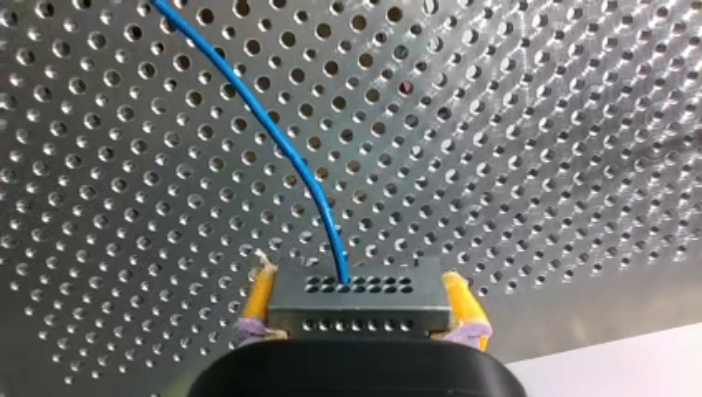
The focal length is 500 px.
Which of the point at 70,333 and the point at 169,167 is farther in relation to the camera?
the point at 70,333

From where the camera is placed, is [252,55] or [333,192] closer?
[252,55]

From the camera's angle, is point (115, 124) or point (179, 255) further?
point (179, 255)

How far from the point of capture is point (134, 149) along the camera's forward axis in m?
0.296

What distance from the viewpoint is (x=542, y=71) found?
0.957 feet

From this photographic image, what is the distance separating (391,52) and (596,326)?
9.83 inches

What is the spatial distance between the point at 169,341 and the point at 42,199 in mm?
124

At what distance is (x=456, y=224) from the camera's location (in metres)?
0.327

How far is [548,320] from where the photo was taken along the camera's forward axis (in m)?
0.362

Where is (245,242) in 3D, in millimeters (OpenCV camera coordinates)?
(-69, 19, 323)

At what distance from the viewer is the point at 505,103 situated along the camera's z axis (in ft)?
0.980

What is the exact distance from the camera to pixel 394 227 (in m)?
0.325

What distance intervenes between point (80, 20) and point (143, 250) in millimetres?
138

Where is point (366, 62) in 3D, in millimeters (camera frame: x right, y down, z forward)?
(8, -86, 285)

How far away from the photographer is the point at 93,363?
35.2cm

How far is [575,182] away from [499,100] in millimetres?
78

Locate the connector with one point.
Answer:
(360,303)

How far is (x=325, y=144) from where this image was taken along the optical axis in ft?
0.986
